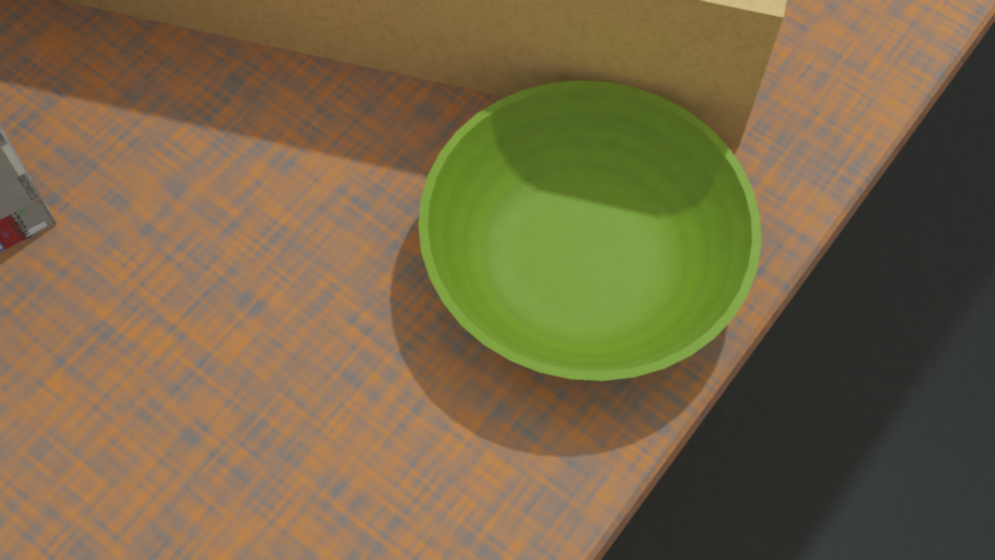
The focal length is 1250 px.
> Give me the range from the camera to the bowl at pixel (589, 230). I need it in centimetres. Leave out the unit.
43.7
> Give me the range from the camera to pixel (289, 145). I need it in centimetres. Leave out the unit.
45.6
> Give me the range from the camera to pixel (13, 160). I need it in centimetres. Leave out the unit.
40.1
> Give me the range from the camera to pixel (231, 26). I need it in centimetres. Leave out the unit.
47.0
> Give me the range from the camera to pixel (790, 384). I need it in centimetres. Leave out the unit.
123.6
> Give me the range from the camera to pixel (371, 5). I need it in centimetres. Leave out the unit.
43.8
